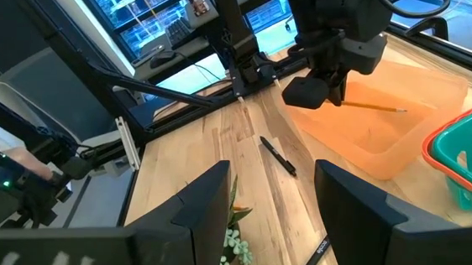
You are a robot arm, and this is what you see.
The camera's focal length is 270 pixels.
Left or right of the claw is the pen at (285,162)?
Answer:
Right
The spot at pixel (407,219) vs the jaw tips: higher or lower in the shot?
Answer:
Lower
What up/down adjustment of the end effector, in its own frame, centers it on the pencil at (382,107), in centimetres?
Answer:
Down 8.8 cm
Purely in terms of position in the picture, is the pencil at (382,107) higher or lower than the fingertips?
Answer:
Higher
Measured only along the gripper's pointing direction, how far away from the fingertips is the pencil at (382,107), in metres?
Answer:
0.372 m
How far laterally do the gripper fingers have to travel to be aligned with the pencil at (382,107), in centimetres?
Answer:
Right 22.5 cm
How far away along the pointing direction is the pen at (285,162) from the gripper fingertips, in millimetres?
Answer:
340 mm
